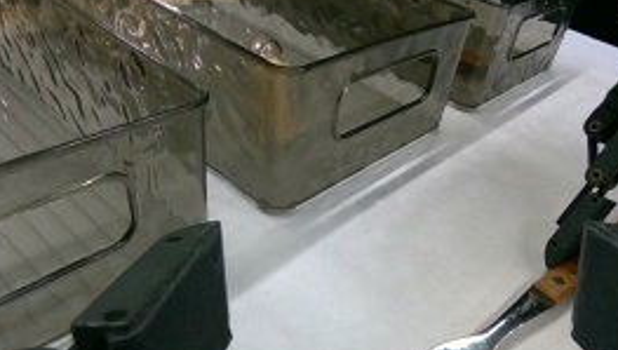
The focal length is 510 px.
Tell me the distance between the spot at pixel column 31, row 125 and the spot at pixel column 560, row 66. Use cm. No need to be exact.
Approximately 42 centimetres.
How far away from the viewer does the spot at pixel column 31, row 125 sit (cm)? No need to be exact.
Approximately 29 centimetres.
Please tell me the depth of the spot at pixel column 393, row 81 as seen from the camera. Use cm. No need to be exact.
Approximately 34 centimetres.
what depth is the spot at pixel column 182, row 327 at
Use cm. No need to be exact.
Approximately 8 centimetres.
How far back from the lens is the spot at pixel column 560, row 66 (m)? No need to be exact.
Approximately 0.45 metres.
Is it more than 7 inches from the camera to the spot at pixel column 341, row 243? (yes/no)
Yes.
